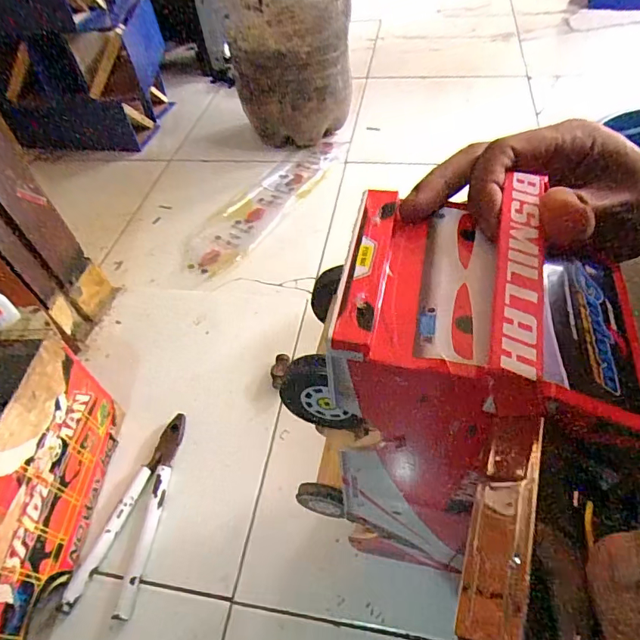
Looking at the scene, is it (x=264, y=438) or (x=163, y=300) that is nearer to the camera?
(x=264, y=438)

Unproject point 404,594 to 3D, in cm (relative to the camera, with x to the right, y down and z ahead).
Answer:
(8.1, 26.4, 43.6)

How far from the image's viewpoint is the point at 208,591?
45.5 cm

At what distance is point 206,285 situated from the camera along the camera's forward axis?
730 millimetres

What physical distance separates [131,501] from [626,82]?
5.472 feet

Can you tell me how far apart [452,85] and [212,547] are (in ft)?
3.760

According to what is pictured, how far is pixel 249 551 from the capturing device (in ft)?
1.574

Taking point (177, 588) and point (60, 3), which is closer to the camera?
point (177, 588)

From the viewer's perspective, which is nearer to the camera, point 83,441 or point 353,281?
point 353,281

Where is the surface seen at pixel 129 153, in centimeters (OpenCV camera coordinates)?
(-41.8, -36.5, 99.7)

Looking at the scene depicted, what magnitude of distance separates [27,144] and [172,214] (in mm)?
403

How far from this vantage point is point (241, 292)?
2.334ft

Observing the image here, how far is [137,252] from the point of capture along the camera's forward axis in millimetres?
801

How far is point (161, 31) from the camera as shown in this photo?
1107mm

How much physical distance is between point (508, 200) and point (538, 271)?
4.4 cm

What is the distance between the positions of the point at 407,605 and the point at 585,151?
1.354ft

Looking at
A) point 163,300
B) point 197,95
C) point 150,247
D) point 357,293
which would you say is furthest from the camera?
point 197,95

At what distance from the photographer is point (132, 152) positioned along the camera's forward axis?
0.998 metres

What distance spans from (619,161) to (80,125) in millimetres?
1040

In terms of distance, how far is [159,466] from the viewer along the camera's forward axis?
1.721 feet

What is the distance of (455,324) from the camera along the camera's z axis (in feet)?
0.614

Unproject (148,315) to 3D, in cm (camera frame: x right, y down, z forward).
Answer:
(-26.1, -0.6, 69.3)

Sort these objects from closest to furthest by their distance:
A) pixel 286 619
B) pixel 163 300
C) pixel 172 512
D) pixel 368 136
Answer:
pixel 286 619, pixel 172 512, pixel 163 300, pixel 368 136
